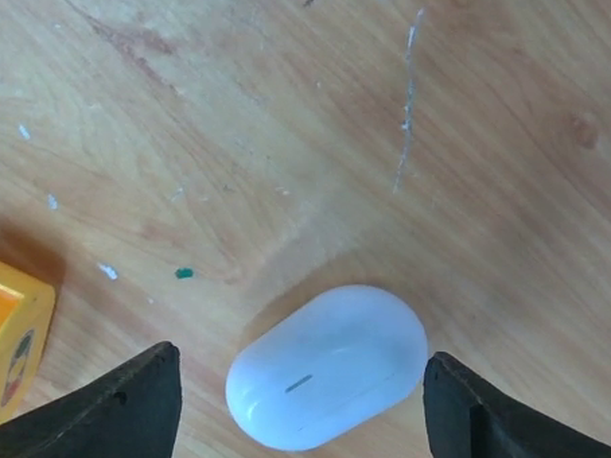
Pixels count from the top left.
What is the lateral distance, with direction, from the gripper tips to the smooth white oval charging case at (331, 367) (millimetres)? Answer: 8 millimetres right
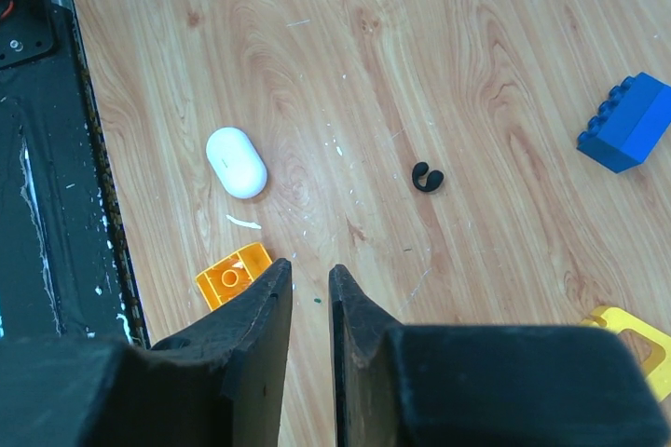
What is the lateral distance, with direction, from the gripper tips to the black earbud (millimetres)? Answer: 97 millimetres right
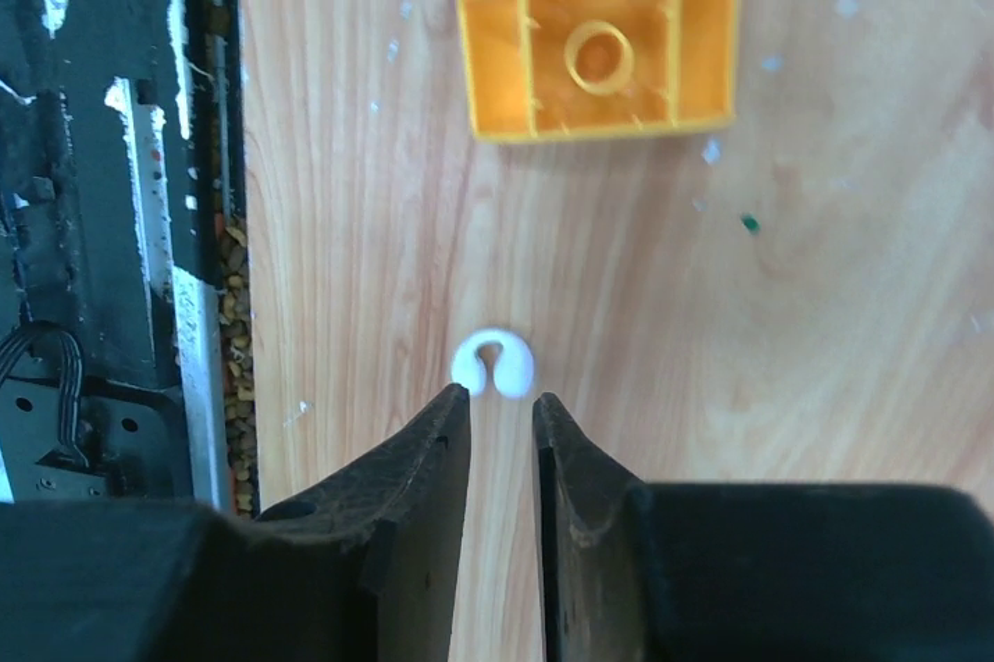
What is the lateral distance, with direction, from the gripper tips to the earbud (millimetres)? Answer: 3 millimetres right
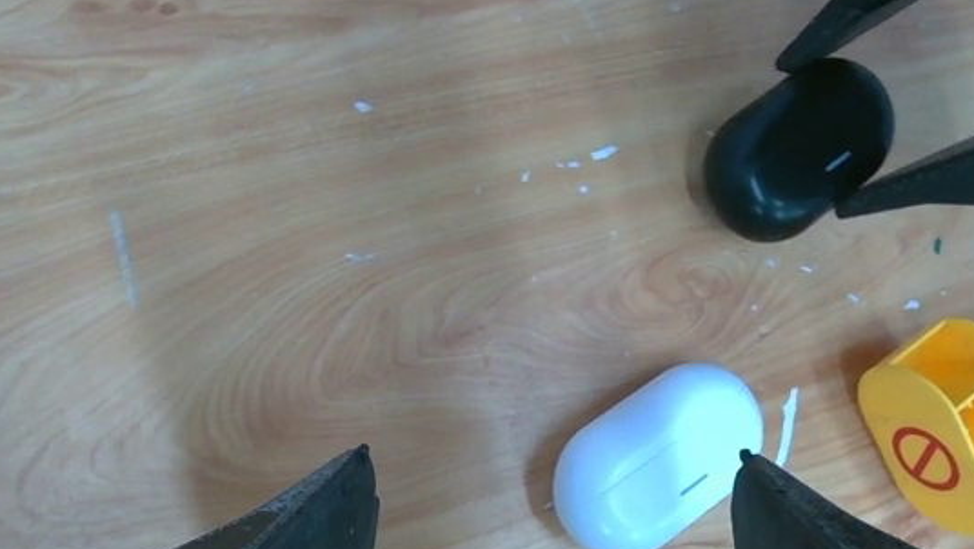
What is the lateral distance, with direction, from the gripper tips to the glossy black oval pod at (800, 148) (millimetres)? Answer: 68 millimetres right
